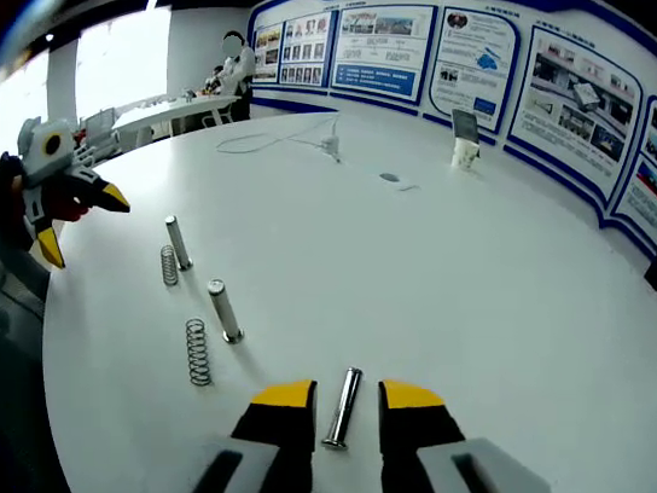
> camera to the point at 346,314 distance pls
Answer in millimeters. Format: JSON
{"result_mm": 210}
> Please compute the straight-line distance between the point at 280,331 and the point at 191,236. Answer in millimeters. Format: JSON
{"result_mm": 176}
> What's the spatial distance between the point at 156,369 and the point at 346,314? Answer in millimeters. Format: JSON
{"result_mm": 167}
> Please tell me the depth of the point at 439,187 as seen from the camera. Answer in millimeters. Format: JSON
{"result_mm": 464}
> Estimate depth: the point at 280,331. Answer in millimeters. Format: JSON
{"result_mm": 191}
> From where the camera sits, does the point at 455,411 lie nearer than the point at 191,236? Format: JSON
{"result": true}
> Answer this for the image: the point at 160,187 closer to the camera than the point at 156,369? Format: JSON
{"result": false}
